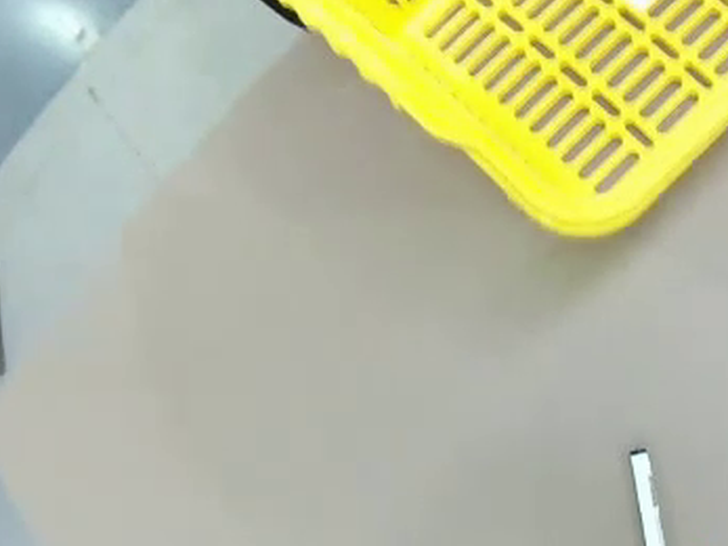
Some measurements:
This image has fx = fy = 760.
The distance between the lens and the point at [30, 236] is 1739 millimeters.
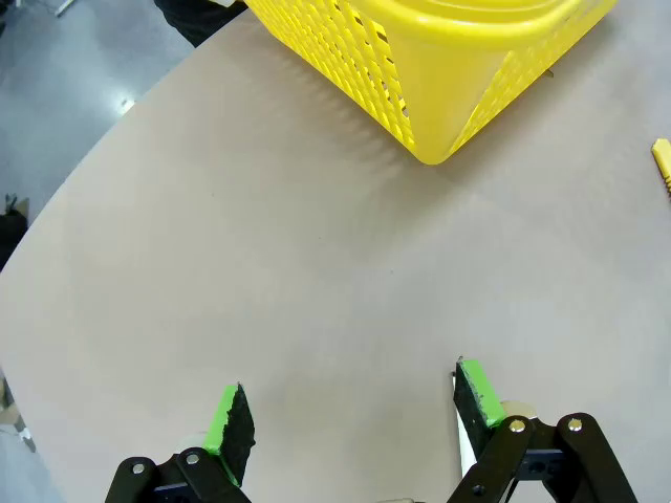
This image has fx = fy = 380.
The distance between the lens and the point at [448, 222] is 244 millimeters.
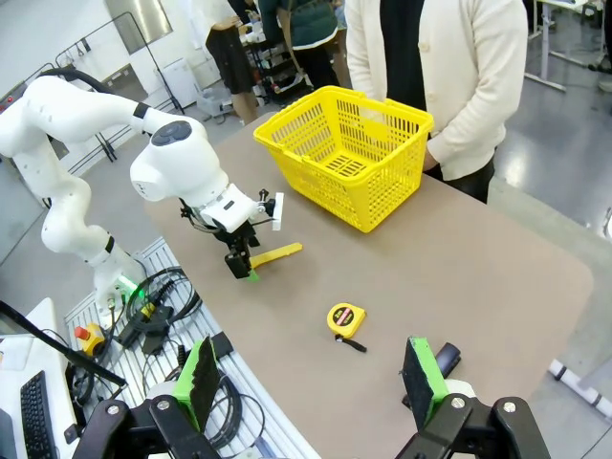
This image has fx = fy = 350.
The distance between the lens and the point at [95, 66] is 3232 millimeters.
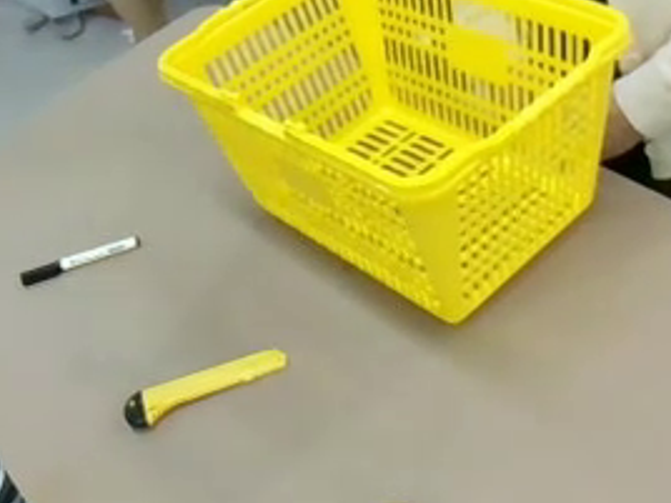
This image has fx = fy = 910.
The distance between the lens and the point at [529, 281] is 759 millimeters.
